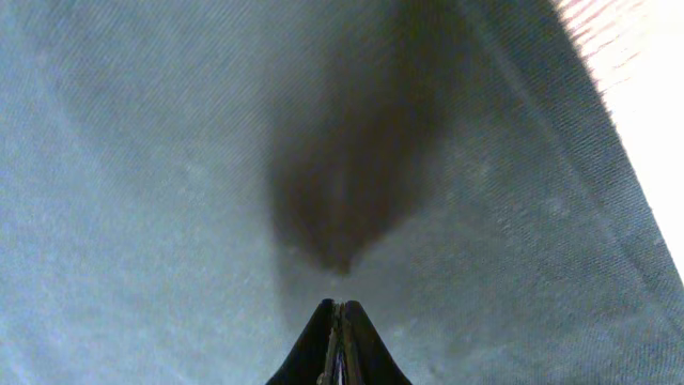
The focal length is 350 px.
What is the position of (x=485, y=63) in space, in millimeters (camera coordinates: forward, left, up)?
(75, -32, 28)

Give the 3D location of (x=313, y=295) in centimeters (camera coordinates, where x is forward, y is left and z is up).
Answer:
(11.8, 0.9, -3.6)

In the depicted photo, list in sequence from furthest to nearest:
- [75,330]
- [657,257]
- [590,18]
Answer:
[75,330], [657,257], [590,18]

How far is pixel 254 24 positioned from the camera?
0.256 ft

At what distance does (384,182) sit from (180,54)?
0.060 meters

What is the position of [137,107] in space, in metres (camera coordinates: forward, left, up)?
(0.093, 0.055, 0.023)

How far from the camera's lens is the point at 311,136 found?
0.294 ft

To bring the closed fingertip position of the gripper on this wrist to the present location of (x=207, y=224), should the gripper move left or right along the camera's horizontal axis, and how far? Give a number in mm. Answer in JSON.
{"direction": "left", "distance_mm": 41}

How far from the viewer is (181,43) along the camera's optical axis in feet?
0.272

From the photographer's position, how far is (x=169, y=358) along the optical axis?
6.01 inches

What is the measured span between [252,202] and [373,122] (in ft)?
0.143

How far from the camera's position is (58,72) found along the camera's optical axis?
0.092 meters

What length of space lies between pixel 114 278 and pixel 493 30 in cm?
14.8

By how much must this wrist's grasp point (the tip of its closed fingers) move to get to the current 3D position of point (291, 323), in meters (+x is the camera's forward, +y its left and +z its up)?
(0.032, 0.017, -0.014)

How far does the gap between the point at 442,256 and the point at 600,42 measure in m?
0.063

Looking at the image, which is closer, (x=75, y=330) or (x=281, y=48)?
(x=281, y=48)

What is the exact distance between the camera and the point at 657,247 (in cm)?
8.9

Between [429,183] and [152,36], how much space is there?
0.255 feet

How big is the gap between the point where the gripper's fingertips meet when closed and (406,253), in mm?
27

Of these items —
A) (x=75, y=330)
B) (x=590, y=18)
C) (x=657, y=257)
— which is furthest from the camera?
(x=75, y=330)

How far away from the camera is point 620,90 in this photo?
0.073 metres

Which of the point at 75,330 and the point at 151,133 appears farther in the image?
the point at 75,330

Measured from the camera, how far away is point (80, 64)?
9.0 centimetres

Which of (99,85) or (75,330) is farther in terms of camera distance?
(75,330)

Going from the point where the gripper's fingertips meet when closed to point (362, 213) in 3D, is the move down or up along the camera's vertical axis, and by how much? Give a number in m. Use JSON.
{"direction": "up", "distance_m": 0.029}

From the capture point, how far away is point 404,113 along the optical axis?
83mm

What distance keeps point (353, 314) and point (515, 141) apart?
0.183 feet
